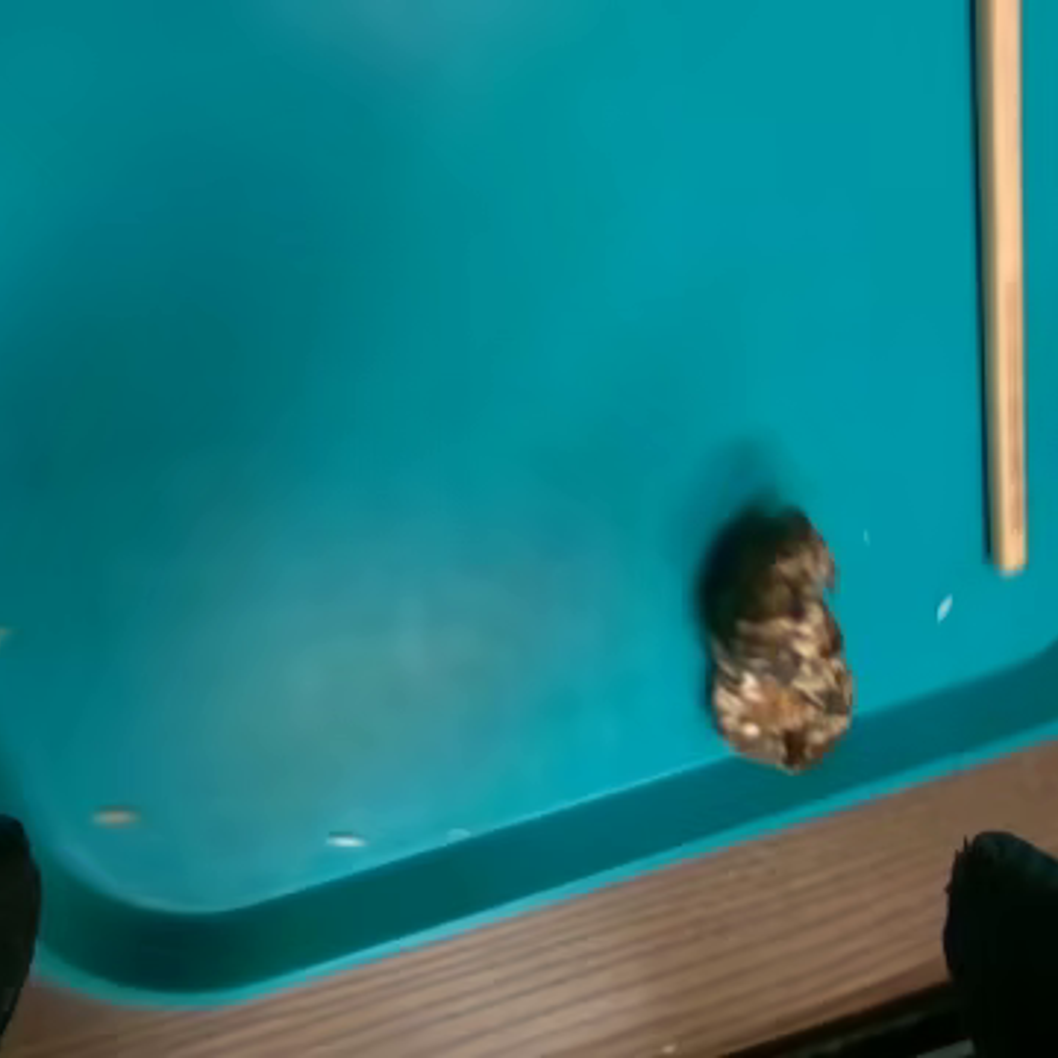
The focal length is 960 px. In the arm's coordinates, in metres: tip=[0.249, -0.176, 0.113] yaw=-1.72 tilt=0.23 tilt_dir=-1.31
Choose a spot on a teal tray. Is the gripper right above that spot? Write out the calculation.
Teal tray: at (248, 342)
Where the gripper would land: (378, 500)
Offset right in the image ≈ -0.024 m
Offset up in the image ≈ 0.034 m
Image right, in the arm's axes = (cos(yaw), sin(yaw)) = (cos(-1.72), sin(-1.72)) = (-0.149, -0.989)
Image up, in the arm's axes = (-sin(yaw), cos(yaw)) = (0.989, -0.149)
Move = offset right · image right + offset up · image up = -0.024 · (-0.149, -0.989) + 0.034 · (0.989, -0.149) = (0.037, 0.019) m
Target = tip + move = (0.249, -0.176) + (0.037, 0.019) = (0.286, -0.157) m
Length of the move = √(0.037² + 0.019²) = 0.042 m
Lined up (within 0.02 m)? 0.042 ≥ 0.02, so no
